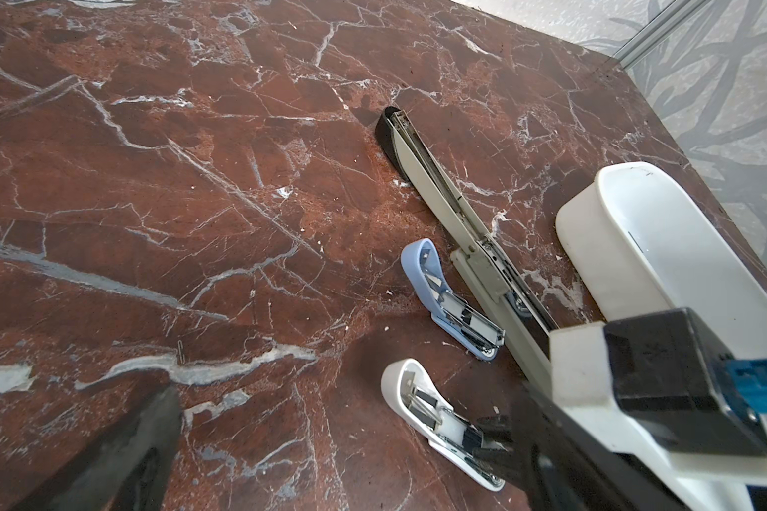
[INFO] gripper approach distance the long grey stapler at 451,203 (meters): 0.201
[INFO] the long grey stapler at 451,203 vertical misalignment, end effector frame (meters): down 0.038
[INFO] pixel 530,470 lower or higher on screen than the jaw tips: lower
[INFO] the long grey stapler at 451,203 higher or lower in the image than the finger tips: higher
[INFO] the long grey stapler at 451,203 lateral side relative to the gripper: right
